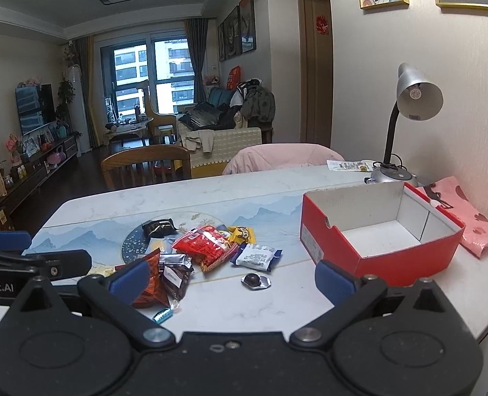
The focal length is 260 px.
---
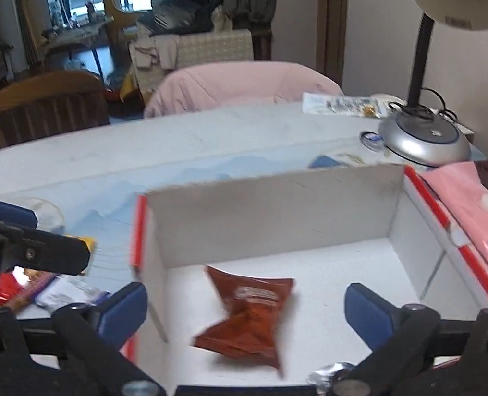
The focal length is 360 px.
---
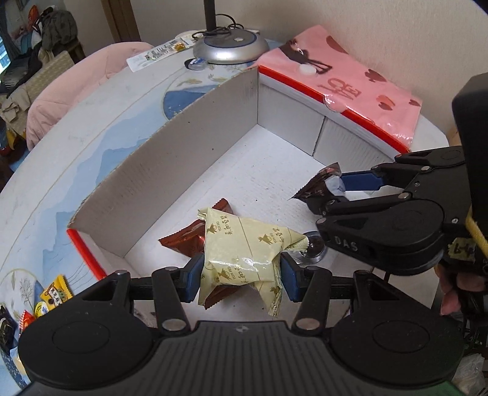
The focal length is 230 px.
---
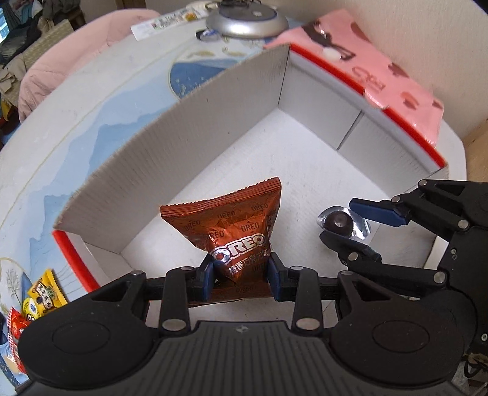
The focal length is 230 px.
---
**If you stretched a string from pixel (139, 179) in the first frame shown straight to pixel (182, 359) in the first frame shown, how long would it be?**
The distance of pixel (139, 179) in the first frame shown from pixel (182, 359) in the first frame shown is about 129 cm.

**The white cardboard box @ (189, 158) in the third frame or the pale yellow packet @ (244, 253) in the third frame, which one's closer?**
From the camera's viewpoint, the closer of the pale yellow packet @ (244, 253) in the third frame and the white cardboard box @ (189, 158) in the third frame is the pale yellow packet.

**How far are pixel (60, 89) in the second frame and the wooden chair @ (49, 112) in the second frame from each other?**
Between pixel (60, 89) in the second frame and the wooden chair @ (49, 112) in the second frame, the distance is 10 cm.

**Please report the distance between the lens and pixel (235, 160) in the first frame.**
The camera is separated from pixel (235, 160) in the first frame by 108 cm.

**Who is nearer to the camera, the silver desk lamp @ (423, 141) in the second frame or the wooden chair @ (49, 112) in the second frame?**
Between the silver desk lamp @ (423, 141) in the second frame and the wooden chair @ (49, 112) in the second frame, the lens is nearest to the silver desk lamp.

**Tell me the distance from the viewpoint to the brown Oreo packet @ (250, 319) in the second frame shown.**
Relative to the camera, the brown Oreo packet @ (250, 319) in the second frame shown sits at a depth of 28 cm.

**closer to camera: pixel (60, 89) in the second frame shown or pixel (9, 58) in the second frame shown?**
Out of pixel (60, 89) in the second frame shown and pixel (9, 58) in the second frame shown, closest to the camera is pixel (60, 89) in the second frame shown.

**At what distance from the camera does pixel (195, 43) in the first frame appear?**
Pixel (195, 43) in the first frame appears at a camera distance of 420 cm.

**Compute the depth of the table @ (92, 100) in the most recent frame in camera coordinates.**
The camera sees the table @ (92, 100) in the most recent frame at a depth of 30 cm.

